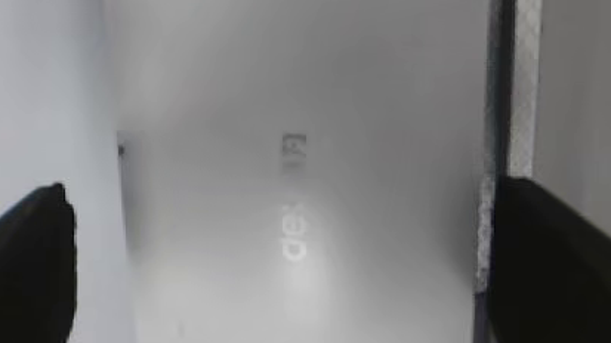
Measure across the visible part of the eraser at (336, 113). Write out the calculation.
Actual size ≈ 6.1 cm
Edge pixels: (117, 113), (485, 113)
Size in the image = 485 - 117 = 368 px
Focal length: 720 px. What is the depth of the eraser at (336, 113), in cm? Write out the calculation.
Distance = focal length · actual size / size in the image = 720 · 6.1 / 368 = 11.9 cm
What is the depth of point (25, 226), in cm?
9.9
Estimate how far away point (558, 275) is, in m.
0.096
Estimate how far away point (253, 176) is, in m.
0.122
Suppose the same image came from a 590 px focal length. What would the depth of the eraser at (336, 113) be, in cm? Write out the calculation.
Distance = focal length · actual size / size in the image = 590 · 6.1 / 368 = 9.8 cm
